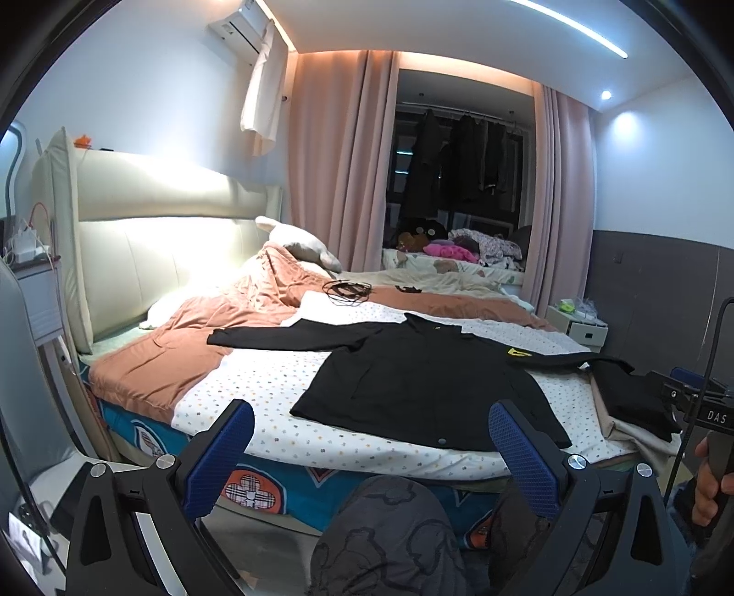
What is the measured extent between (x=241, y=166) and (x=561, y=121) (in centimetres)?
259.2

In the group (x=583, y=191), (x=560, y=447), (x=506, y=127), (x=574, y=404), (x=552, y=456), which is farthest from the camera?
(x=506, y=127)

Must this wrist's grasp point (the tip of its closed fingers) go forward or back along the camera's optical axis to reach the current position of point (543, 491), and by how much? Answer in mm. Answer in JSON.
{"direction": "back", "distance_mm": 67}

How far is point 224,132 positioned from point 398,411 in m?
1.87

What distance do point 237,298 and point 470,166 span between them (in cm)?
217.6

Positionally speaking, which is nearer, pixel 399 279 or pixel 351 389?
pixel 351 389

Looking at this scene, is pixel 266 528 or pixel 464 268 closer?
pixel 266 528

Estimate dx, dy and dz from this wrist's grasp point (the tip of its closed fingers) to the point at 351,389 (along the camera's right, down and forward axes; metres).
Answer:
(-0.036, 0.120, 0.473)

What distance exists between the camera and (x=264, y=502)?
49.1 centimetres

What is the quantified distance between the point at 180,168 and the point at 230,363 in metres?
1.02

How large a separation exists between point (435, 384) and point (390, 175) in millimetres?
2759

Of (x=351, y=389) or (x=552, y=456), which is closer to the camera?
(x=552, y=456)

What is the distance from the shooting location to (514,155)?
2.51 meters

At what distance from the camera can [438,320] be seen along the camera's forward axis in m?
1.22

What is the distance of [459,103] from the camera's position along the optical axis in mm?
2131

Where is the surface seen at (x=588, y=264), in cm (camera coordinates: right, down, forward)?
(191.3, -47.0, 185.2)

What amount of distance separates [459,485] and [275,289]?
3.606 feet

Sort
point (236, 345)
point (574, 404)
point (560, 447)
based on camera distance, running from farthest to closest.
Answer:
point (236, 345) > point (574, 404) > point (560, 447)

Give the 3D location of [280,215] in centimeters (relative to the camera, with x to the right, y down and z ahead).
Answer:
(-70.2, -82.8, 207.2)

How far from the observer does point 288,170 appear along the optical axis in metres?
1.94

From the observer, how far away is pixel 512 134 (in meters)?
2.43

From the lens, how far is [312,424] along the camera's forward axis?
0.48 metres

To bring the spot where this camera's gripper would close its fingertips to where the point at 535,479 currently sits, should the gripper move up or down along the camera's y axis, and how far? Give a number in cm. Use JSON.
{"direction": "down", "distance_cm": 1.8}

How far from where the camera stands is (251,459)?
18.72 inches

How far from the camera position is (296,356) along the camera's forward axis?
76.6 cm

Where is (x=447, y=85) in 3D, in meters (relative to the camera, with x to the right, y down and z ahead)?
(0.736, -2.160, 1.873)

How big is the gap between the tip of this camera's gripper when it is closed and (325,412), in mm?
415
